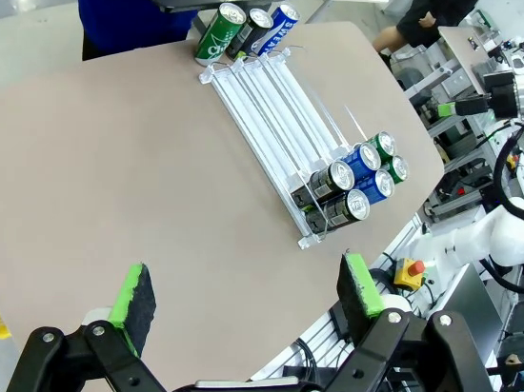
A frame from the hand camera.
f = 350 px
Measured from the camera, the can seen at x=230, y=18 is 56.0cm away.
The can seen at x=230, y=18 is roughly 5.0cm across.
